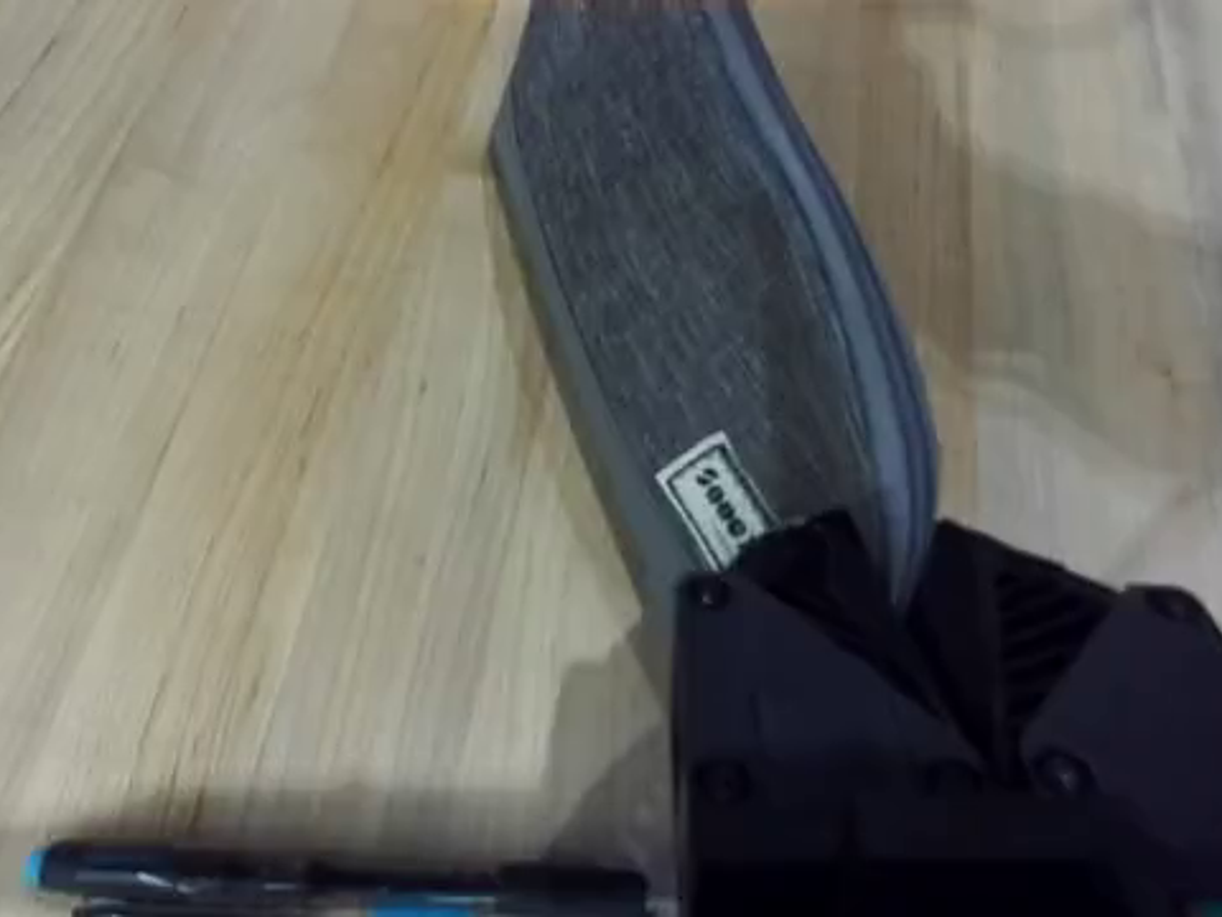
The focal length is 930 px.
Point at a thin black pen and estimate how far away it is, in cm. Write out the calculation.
Location: (334, 874)
Edge pixels: (26, 878), (642, 878)
Apparent size = 642 - 26 = 616 px
Actual size ≈ 12.8 cm
Depth = focal length · actual size / apparent size = 930 · 12.8 / 616 = 19.3 cm
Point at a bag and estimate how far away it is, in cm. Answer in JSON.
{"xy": [701, 306], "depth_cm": 21.4}
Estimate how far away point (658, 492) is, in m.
0.23
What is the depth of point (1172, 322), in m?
0.34
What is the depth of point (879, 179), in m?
0.34
